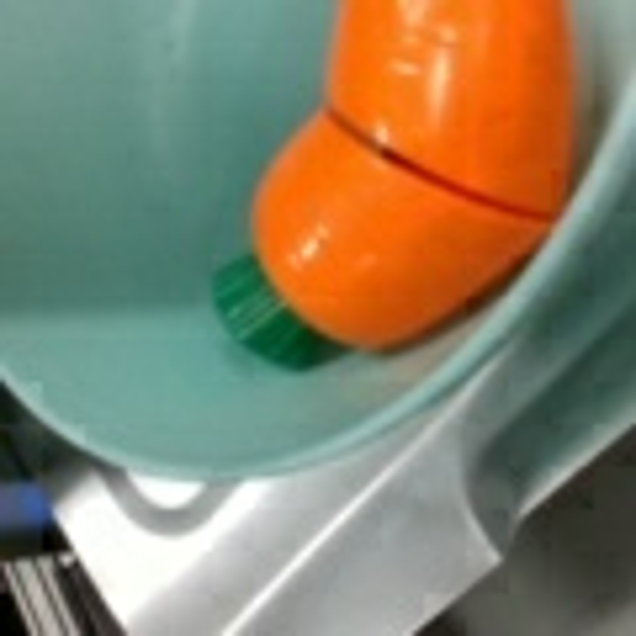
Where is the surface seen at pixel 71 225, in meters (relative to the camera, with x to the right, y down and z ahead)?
(-0.052, -0.023, 0.155)

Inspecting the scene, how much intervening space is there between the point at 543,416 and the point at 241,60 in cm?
8.8

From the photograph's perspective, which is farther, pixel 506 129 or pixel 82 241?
pixel 82 241

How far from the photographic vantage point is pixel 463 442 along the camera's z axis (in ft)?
0.445

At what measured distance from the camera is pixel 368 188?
0.339 feet

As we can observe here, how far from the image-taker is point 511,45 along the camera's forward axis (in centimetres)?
9.6

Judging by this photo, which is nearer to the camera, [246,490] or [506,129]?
[506,129]

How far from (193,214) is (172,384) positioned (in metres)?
0.043

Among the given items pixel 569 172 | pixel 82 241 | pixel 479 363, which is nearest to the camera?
pixel 479 363

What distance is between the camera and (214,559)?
169 millimetres

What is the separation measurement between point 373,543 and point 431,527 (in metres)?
0.013

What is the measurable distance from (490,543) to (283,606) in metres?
0.049

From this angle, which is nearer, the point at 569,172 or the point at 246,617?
the point at 569,172

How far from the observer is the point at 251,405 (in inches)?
4.84

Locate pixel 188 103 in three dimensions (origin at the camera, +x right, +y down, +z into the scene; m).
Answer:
(-0.031, -0.048, 0.162)

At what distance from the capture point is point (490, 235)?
0.104m

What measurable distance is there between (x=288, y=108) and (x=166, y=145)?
0.029 m

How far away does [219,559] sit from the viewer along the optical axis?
16.9 cm

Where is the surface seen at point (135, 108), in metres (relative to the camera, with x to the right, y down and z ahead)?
(-0.042, -0.047, 0.163)

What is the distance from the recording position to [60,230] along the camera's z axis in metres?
0.153

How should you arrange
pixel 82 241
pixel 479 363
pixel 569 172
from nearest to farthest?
1. pixel 479 363
2. pixel 569 172
3. pixel 82 241

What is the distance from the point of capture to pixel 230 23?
155mm

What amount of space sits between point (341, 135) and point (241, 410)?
1.73 inches
